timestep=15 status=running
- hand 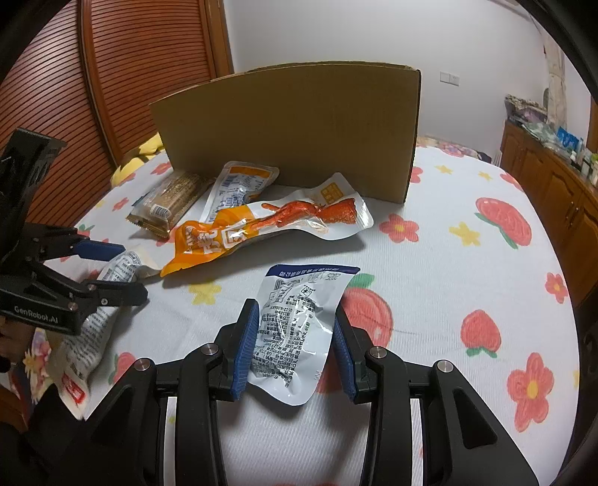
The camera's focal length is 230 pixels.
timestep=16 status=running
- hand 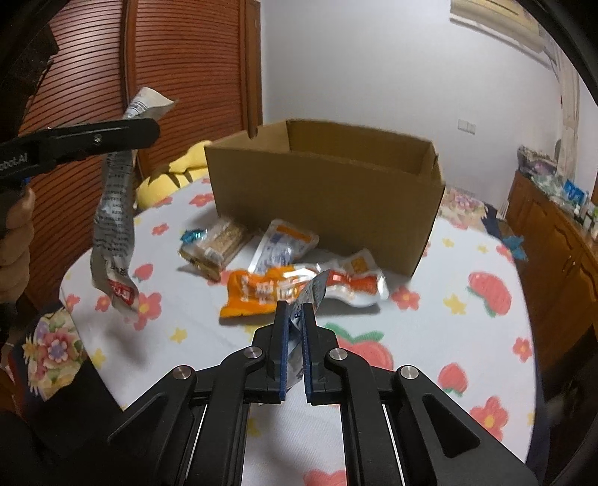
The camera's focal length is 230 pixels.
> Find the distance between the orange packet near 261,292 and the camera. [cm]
22 centimeters
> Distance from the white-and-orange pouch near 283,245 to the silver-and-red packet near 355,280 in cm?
9 centimeters
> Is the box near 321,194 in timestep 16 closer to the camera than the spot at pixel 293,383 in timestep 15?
no
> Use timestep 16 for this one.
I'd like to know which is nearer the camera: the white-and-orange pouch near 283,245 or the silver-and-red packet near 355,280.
the silver-and-red packet
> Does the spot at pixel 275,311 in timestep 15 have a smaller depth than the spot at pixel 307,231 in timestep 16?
yes
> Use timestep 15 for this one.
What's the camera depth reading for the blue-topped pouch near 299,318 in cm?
11 centimeters
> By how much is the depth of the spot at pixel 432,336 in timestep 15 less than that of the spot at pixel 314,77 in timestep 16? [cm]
156 centimeters
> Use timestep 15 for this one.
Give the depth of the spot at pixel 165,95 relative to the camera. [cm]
75 centimeters
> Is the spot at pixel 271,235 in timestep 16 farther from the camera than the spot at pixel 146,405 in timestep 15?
yes
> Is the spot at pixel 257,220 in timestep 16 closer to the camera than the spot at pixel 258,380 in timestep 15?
no
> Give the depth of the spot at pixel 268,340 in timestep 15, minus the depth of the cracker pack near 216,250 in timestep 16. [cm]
-16 centimeters
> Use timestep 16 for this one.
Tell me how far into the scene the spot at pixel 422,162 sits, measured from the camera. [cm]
35 centimeters
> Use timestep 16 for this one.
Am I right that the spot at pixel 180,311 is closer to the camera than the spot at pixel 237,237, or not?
yes
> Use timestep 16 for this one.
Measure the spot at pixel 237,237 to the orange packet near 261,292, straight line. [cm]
10 centimeters
